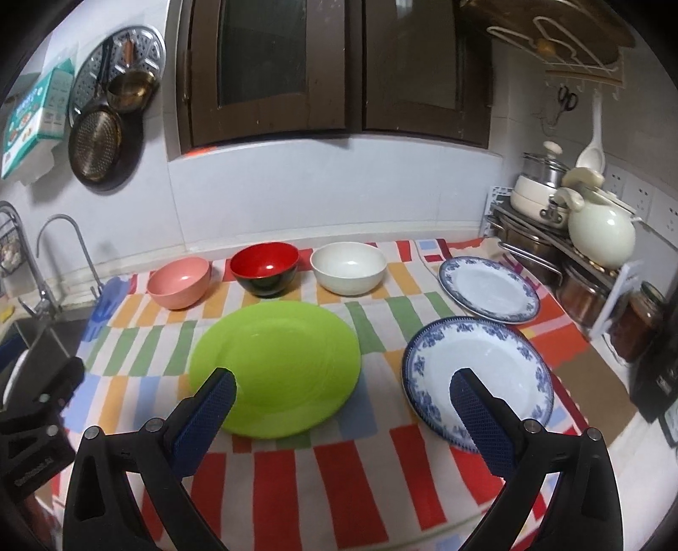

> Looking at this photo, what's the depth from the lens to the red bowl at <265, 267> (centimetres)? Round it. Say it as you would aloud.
forty-four centimetres
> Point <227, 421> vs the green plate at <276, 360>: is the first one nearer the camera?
yes
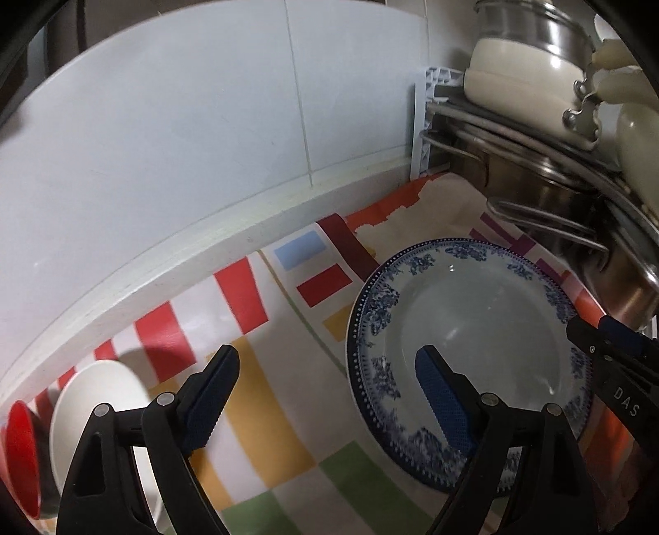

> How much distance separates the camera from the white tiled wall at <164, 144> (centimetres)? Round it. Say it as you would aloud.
thirteen centimetres
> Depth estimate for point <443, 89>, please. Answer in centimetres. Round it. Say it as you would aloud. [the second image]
nineteen centimetres
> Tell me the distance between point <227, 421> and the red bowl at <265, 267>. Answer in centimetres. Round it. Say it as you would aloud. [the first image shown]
twenty-eight centimetres
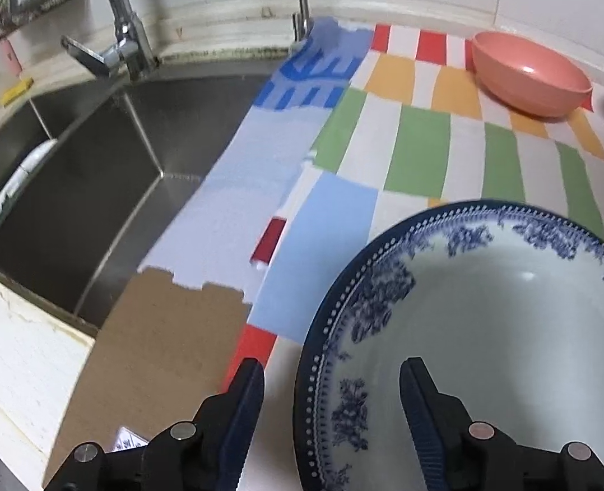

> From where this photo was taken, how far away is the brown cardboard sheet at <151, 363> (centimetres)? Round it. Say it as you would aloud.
sixteen centimetres
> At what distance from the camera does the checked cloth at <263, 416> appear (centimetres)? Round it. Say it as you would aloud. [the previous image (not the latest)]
fourteen centimetres
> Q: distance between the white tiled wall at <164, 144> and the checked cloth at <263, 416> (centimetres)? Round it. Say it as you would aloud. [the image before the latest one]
nineteen centimetres
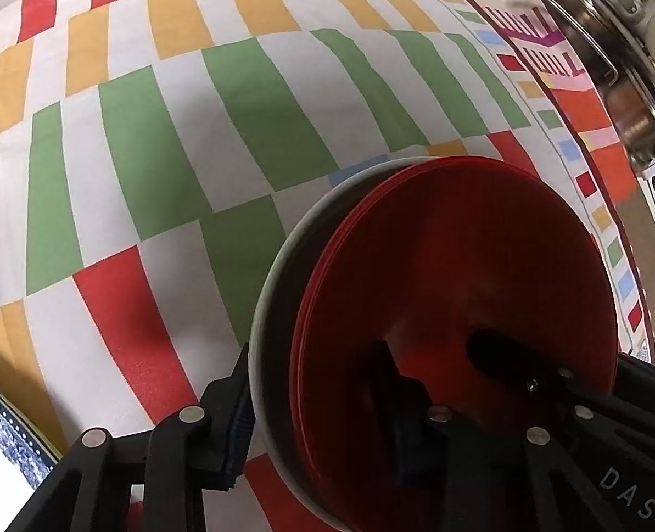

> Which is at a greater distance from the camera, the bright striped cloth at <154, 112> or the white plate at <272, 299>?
the bright striped cloth
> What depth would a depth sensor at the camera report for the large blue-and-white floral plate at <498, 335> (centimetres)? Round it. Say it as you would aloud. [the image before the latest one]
fourteen centimetres
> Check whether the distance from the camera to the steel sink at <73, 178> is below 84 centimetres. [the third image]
yes
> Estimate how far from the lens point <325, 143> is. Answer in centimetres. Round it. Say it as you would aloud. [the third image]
twenty-two centimetres
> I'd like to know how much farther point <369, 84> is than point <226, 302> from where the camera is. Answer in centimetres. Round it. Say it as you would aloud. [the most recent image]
five centimetres
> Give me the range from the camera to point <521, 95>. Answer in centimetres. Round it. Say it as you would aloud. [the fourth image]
twenty-four centimetres
